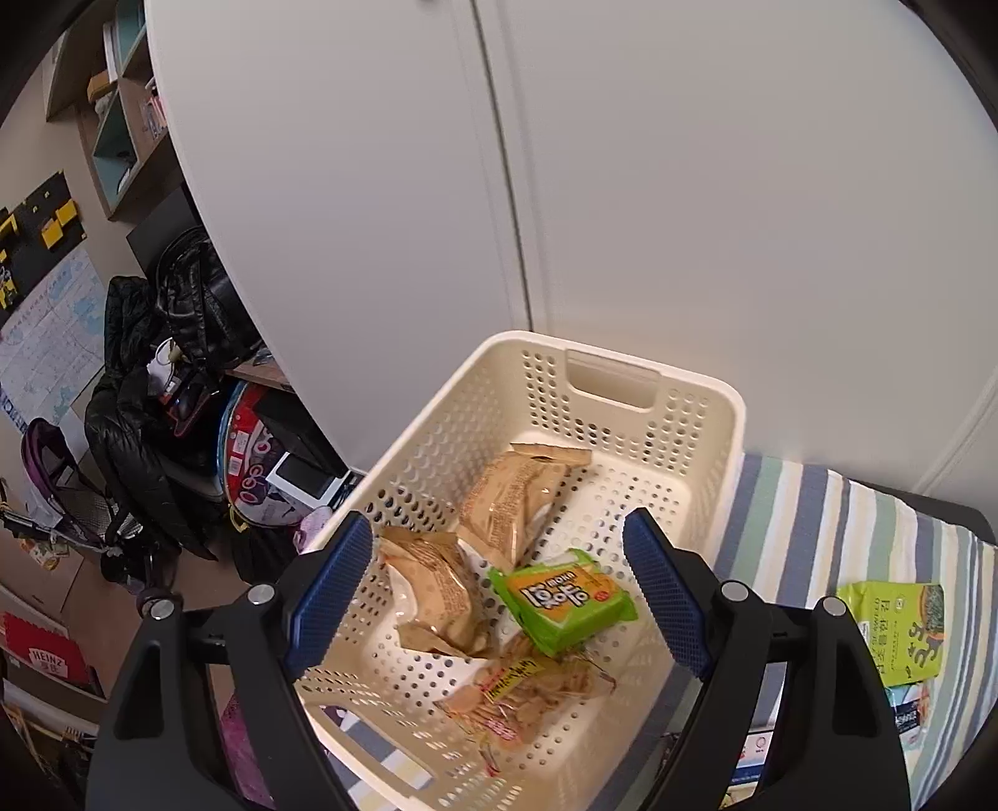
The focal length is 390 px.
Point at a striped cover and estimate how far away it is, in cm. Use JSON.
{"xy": [805, 530], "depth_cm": 23.2}
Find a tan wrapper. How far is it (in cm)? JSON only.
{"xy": [504, 511], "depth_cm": 25.4}
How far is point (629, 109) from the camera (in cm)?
15.3
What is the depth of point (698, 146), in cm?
15.3
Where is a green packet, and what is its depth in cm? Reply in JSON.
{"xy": [566, 601], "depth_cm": 20.3}
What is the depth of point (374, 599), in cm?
24.0
